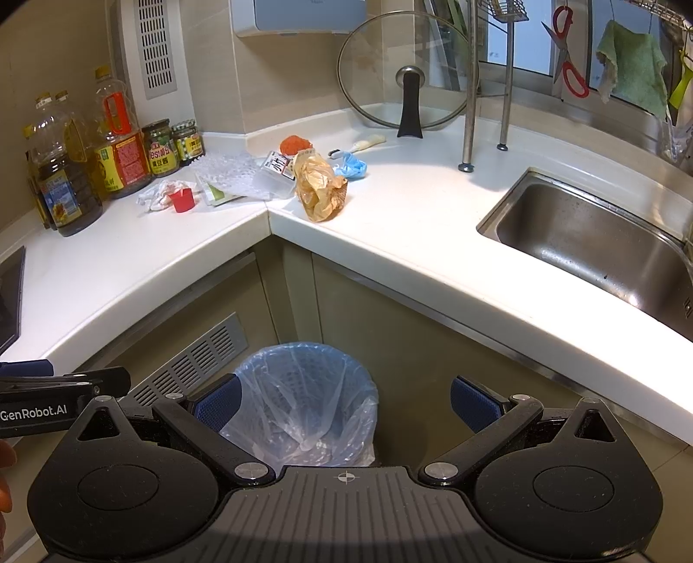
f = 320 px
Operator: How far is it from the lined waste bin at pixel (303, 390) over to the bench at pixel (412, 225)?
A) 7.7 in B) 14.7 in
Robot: B) 14.7 in
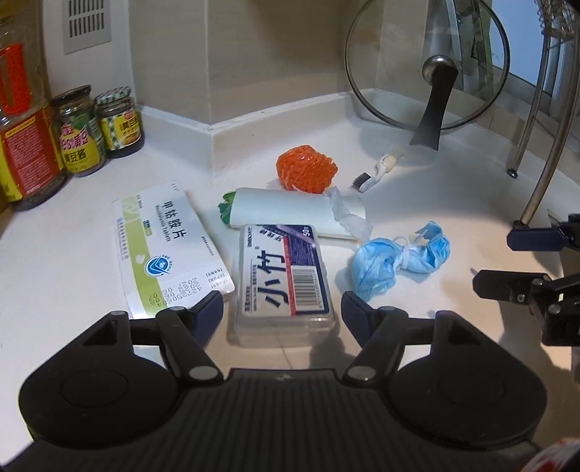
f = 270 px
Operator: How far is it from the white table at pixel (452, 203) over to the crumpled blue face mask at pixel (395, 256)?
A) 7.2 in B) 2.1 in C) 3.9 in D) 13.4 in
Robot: A) 7.2 in
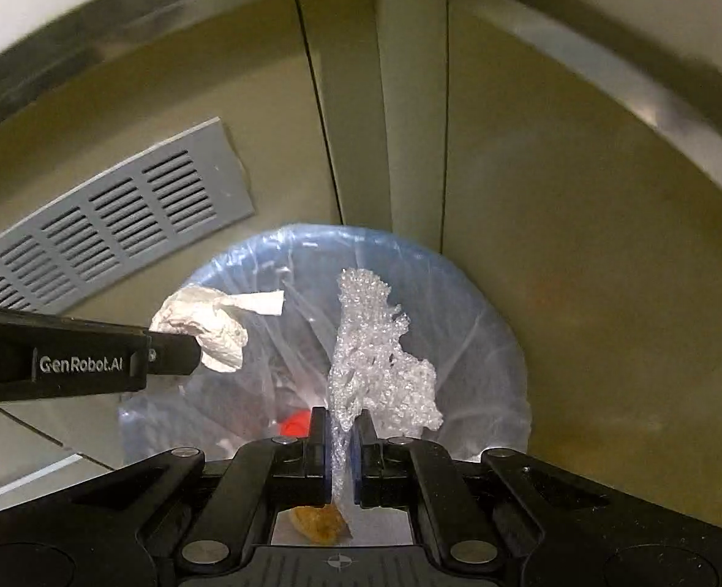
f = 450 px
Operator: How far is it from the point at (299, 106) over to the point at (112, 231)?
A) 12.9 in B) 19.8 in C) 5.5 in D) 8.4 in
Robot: C) 5.5 in
